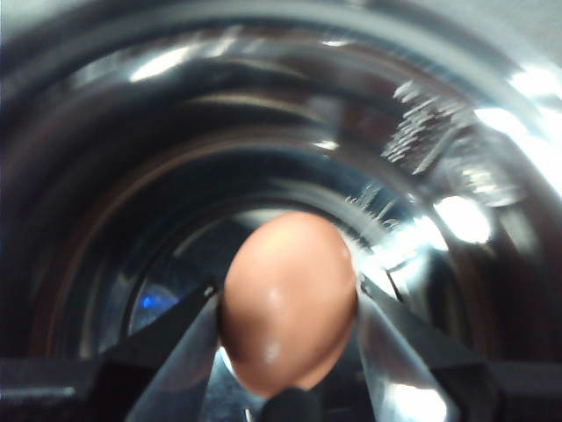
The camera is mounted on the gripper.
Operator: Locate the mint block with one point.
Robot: not in the image
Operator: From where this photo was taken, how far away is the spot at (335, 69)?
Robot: 153 mm
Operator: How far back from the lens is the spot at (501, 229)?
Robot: 152 mm
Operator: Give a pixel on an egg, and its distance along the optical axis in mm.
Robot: (289, 303), 103 mm
